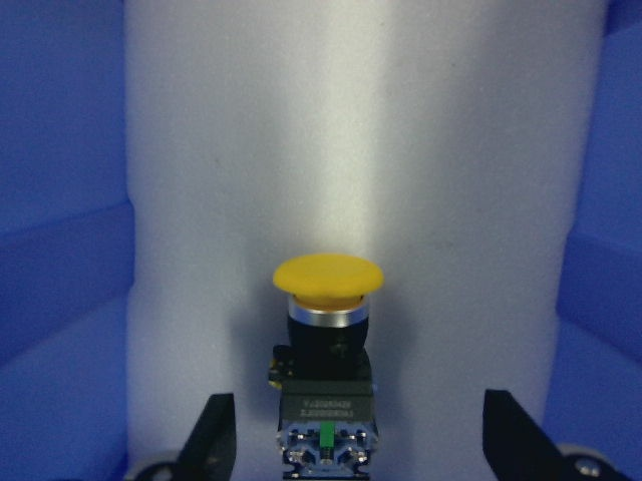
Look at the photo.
shift to point the fingers at the yellow button at <324, 281>:
1 centimeter to the left, 4 centimeters up
